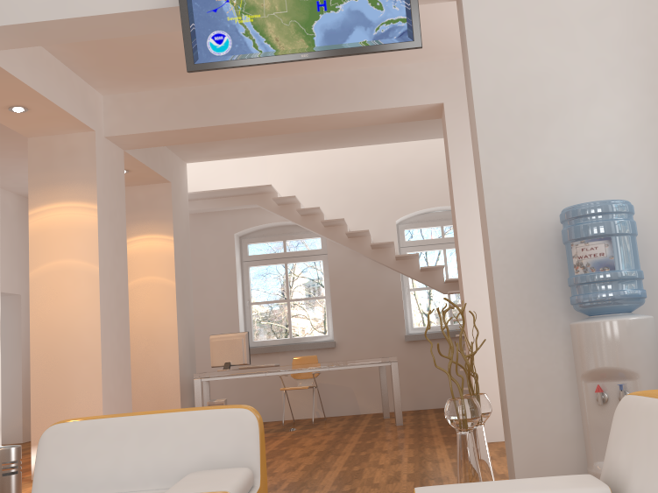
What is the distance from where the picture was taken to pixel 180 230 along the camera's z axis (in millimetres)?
9454

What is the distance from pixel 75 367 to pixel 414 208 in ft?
18.0

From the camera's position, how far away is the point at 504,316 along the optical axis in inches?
168

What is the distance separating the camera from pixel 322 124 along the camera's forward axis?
24.2 feet

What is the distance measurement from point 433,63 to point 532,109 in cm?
277

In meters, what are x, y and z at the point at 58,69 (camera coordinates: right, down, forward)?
(-2.21, -1.45, 6.38)

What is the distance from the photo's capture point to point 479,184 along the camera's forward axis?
4529mm

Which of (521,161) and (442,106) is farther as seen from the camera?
(442,106)

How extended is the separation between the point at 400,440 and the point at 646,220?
12.1 ft

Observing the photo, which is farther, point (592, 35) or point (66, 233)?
point (66, 233)

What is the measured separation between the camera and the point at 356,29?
4.46 m

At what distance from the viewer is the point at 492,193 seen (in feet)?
14.3

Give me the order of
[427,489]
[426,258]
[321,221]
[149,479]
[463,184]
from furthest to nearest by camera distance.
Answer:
[426,258], [321,221], [463,184], [149,479], [427,489]

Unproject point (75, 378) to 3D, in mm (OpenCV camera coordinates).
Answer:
(-2167, 1131, 6788)

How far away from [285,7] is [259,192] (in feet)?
19.2

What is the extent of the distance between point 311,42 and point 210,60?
1.98 feet

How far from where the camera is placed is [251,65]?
4.54 meters

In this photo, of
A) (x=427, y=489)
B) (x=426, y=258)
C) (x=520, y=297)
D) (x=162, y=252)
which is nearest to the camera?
(x=427, y=489)

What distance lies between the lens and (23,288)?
11.0 metres

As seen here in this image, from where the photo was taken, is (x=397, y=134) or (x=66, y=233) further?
(x=397, y=134)

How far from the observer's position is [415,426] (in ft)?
27.3

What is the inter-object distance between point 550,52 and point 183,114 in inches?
151

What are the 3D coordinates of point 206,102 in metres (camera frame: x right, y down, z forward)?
(-1.13, -1.34, 7.19)
